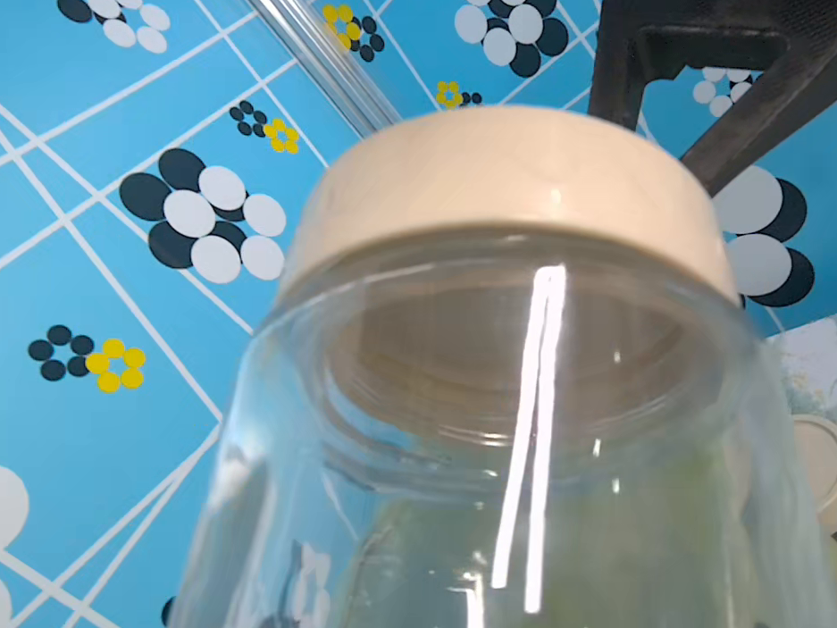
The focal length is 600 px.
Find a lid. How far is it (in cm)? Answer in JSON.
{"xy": [546, 169], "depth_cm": 7.3}
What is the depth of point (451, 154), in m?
0.075
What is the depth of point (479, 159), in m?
0.074
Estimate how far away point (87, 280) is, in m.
0.442
